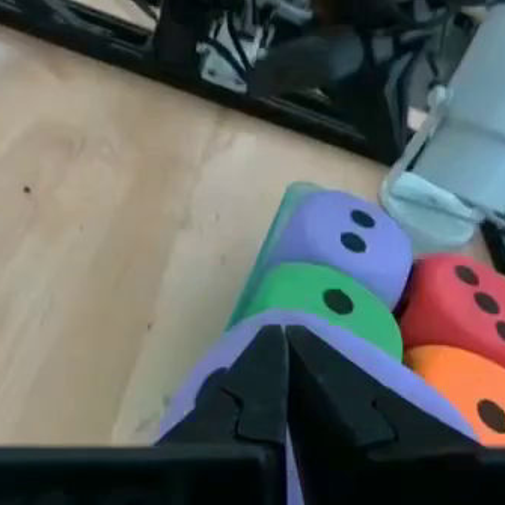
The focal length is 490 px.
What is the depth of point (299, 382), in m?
0.086
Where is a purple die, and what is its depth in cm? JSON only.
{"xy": [341, 235], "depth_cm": 27.6}
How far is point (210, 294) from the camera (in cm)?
33.4
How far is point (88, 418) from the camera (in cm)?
25.3
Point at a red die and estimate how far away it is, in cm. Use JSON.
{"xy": [468, 309], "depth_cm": 27.5}
